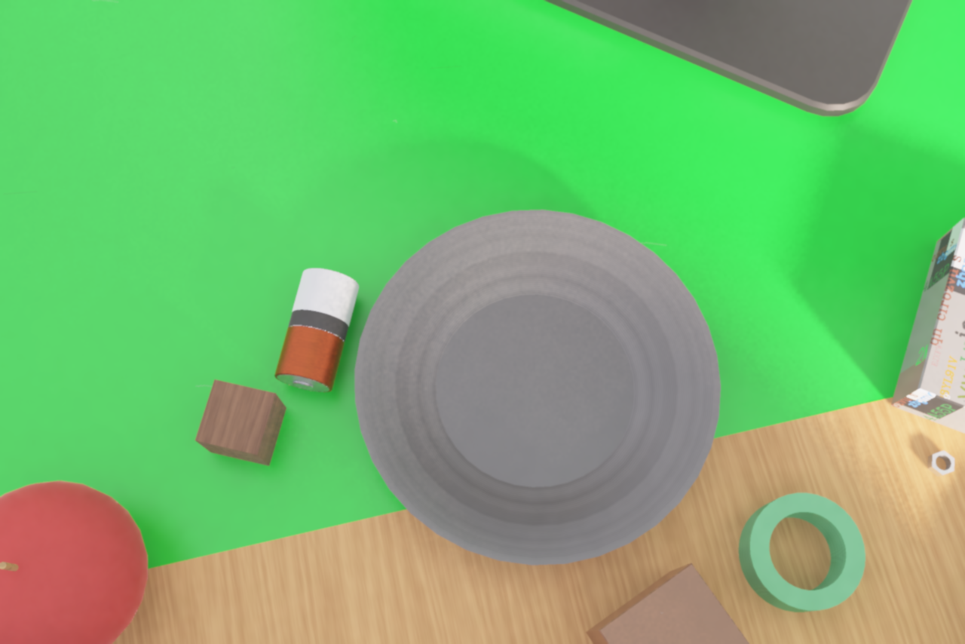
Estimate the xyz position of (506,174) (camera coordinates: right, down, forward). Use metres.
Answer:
(0.012, -0.072, 0.493)

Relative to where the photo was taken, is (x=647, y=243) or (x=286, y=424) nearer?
(x=286, y=424)

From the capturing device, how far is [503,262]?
46.6cm

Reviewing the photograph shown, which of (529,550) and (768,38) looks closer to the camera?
(529,550)

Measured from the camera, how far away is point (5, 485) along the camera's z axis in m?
0.443

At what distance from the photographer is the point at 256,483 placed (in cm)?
44.5

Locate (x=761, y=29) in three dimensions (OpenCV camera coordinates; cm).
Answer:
(14.0, -14.7, 50.9)

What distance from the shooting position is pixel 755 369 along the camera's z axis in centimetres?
46.4

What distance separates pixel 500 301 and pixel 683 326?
84 mm

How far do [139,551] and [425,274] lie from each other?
0.167 m

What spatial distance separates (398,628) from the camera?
0.427 meters

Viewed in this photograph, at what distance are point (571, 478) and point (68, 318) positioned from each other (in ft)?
0.792

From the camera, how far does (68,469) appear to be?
0.446m

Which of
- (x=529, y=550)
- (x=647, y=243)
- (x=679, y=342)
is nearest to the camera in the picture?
(x=529, y=550)

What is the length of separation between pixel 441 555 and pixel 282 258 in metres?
0.157

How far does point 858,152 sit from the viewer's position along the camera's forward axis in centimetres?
49.9

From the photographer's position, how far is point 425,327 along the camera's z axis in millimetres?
458
